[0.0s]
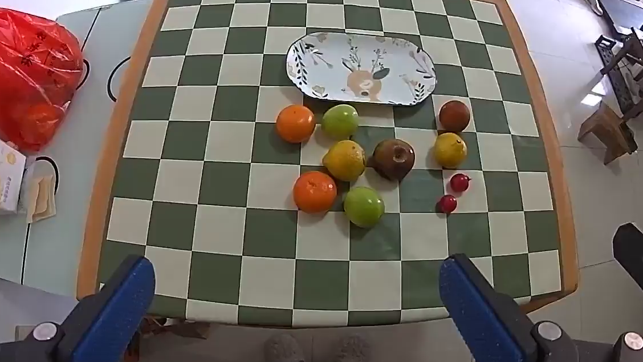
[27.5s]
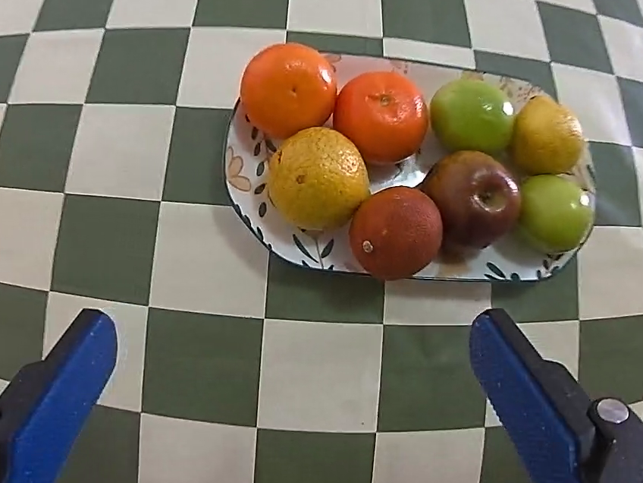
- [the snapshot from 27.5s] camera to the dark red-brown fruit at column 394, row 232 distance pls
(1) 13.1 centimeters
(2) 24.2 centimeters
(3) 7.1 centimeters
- 2
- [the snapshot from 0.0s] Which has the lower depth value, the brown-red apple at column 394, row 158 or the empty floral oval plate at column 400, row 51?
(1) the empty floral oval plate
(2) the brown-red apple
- 2
